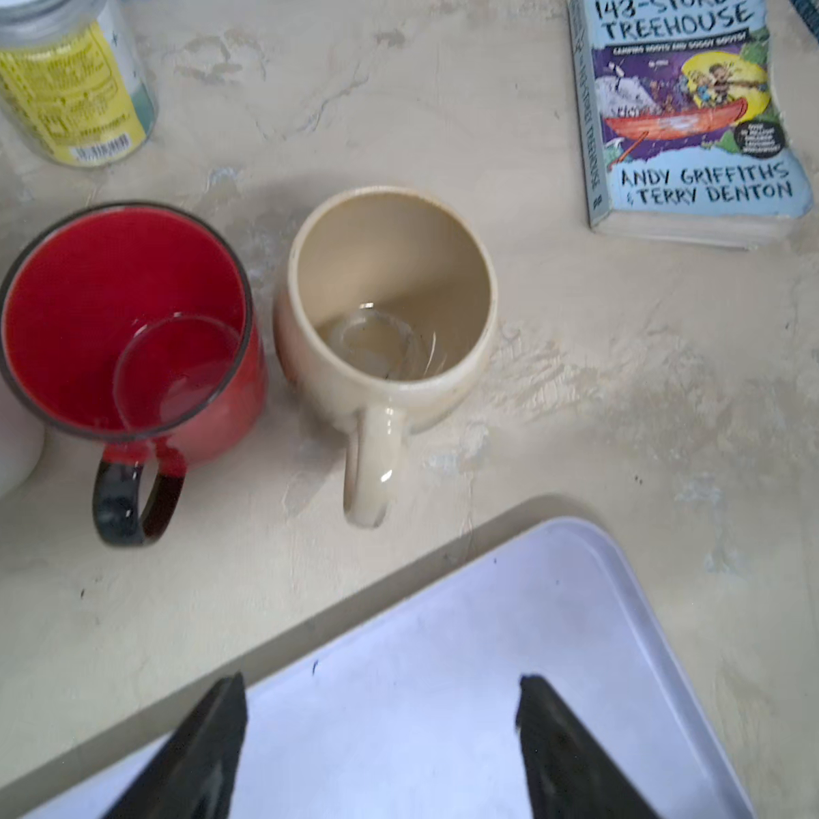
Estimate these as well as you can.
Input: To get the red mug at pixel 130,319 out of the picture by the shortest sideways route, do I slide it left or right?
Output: left
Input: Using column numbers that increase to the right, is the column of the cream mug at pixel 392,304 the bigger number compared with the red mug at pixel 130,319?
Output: yes
